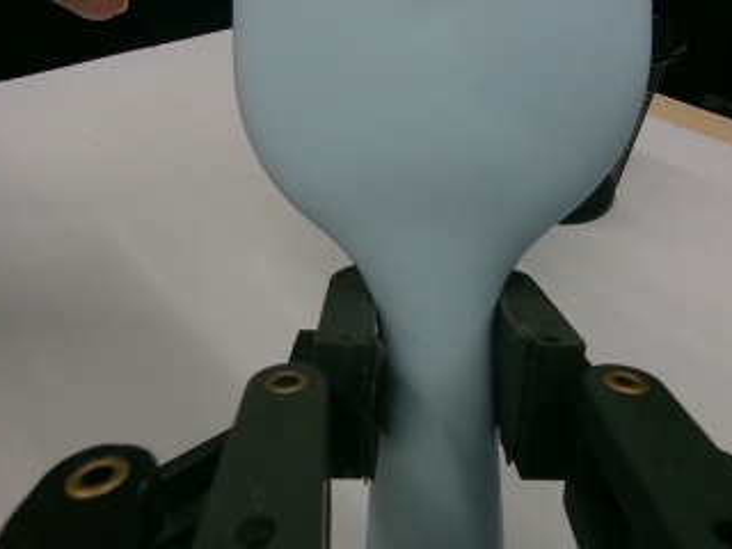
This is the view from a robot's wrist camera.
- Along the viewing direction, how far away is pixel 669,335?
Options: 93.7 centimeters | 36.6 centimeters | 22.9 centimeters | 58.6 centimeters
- 22.9 centimeters
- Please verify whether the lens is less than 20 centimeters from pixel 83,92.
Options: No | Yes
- No
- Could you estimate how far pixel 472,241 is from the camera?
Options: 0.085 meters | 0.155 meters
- 0.085 meters
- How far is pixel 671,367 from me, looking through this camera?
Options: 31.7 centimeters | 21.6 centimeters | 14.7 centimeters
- 21.6 centimeters
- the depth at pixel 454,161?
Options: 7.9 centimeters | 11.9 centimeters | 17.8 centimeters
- 7.9 centimeters
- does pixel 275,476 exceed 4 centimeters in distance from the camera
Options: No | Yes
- Yes
